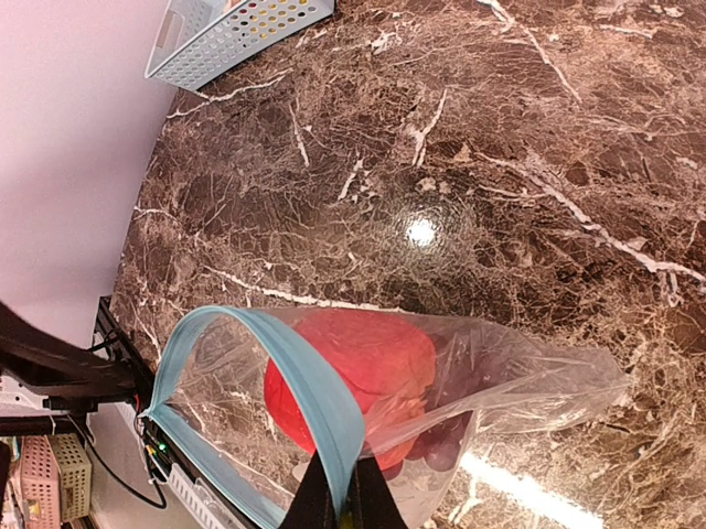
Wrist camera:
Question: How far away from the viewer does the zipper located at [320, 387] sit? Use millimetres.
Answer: ~83 mm.

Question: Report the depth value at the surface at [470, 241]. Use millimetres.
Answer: ~250 mm.

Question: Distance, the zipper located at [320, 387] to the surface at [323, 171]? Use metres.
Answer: ~0.275 m.

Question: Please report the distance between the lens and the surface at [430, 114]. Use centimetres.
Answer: ~27.9 cm.

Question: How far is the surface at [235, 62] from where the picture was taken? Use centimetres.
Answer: ~43.6 cm.

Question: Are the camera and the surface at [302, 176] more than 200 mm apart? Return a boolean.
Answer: True

